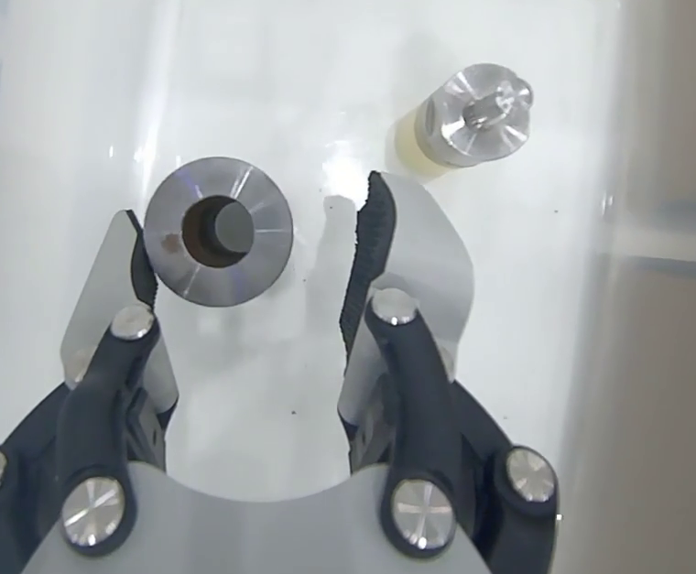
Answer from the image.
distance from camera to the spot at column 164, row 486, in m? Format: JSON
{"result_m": 0.063}
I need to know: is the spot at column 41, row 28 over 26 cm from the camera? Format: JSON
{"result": false}
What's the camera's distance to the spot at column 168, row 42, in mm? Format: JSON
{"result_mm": 140}
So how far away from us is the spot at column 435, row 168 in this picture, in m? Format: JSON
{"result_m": 0.154}
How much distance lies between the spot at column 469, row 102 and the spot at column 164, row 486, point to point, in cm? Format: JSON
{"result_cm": 10.2}
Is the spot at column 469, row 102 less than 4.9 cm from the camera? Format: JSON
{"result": false}
